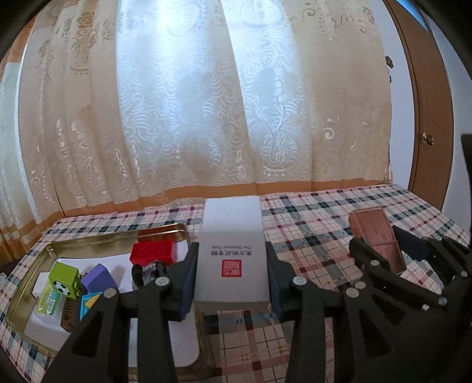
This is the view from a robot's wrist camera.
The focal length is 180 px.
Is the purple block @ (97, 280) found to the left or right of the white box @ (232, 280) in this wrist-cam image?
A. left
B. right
A
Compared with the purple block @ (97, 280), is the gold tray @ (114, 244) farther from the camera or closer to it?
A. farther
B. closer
A
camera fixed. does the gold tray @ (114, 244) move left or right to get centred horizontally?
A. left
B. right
B
